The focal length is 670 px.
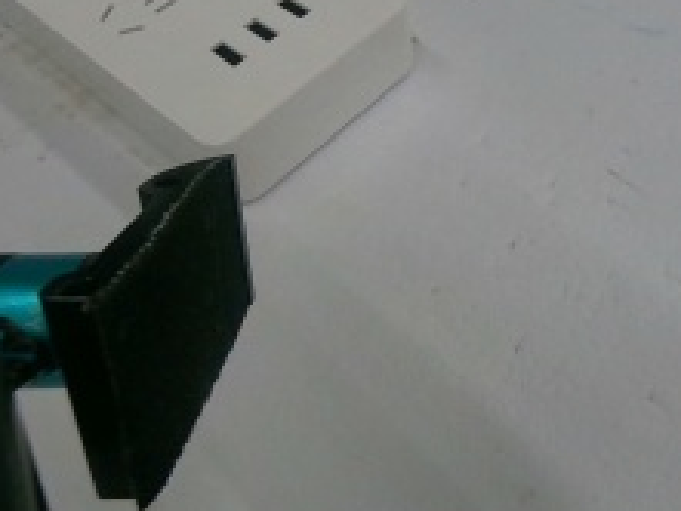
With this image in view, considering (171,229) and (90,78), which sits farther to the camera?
(90,78)

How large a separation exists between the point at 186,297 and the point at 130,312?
0.54 inches

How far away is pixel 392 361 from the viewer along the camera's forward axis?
0.611 feet

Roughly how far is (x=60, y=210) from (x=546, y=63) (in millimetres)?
174

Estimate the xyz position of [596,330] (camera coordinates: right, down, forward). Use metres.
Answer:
(0.072, 0.021, 0.181)

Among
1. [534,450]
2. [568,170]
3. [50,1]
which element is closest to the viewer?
[534,450]

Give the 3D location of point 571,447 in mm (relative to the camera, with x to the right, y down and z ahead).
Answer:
(59, 50, 167)

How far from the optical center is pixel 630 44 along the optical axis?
0.23 metres

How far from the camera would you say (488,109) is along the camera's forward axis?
22.8cm

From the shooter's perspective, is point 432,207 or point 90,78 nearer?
point 432,207

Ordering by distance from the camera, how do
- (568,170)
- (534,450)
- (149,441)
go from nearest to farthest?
(149,441) < (534,450) < (568,170)

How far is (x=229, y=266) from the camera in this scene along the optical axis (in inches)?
4.41

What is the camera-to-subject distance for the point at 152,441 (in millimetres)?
86

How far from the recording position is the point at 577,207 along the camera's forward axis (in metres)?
0.20

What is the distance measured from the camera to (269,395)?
18.7 centimetres

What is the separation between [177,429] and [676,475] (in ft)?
0.42

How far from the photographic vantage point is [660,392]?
170mm

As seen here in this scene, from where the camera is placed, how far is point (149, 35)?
0.23m

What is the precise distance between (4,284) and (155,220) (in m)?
0.02

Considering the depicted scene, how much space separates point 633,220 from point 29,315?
0.17 meters

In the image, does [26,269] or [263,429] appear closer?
[26,269]

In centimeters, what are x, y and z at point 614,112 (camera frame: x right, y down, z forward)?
(9.5, -5.0, 22.0)
